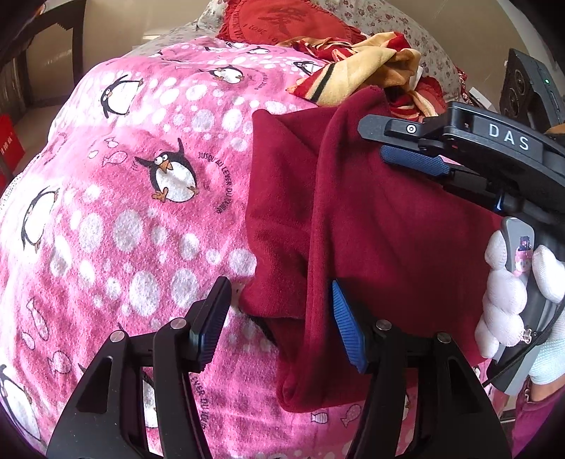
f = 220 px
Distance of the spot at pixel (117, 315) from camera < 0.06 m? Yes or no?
no
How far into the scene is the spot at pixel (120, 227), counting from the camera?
roughly 0.100 m
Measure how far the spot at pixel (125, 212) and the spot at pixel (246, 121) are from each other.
roughly 0.118 m
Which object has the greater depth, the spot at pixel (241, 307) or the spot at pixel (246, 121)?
the spot at pixel (246, 121)
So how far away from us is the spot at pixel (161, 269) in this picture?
roughly 0.107 m
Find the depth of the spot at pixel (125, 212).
roughly 0.105 m
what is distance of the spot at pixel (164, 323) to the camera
roughly 0.100 m
